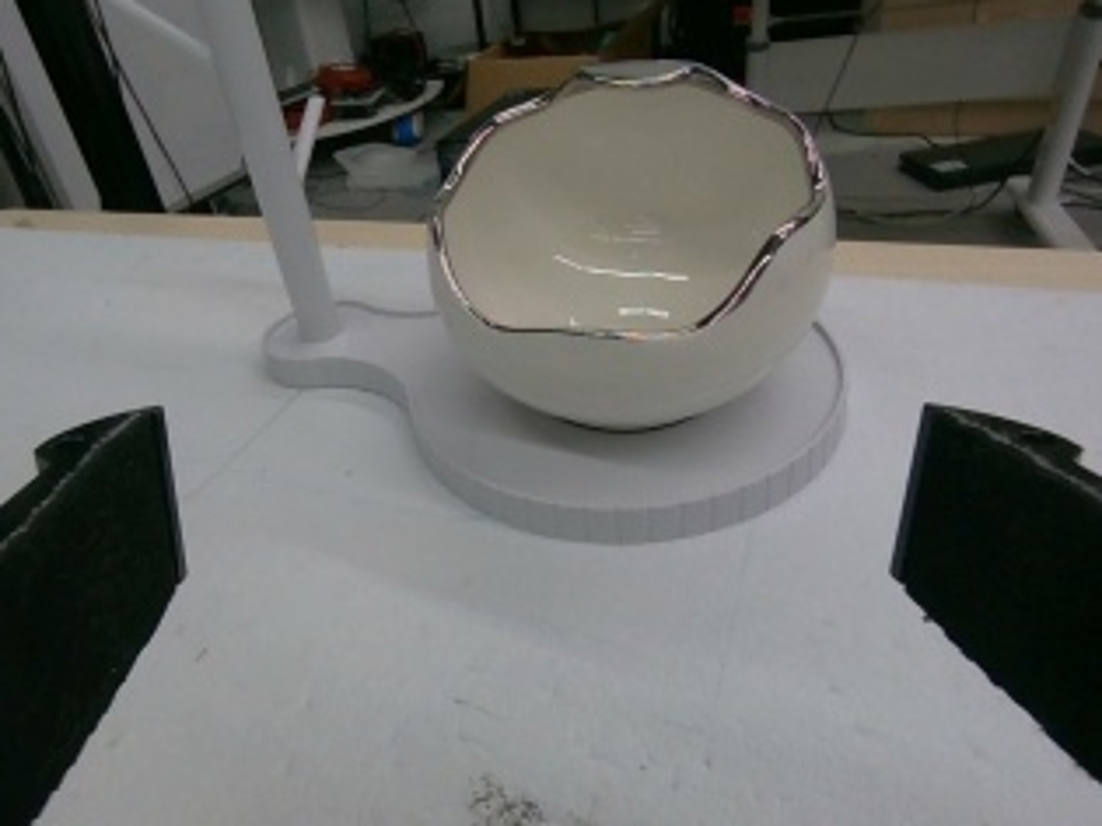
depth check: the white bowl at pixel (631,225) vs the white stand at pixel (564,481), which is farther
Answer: white bowl
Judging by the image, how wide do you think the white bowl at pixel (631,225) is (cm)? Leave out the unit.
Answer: 12.4
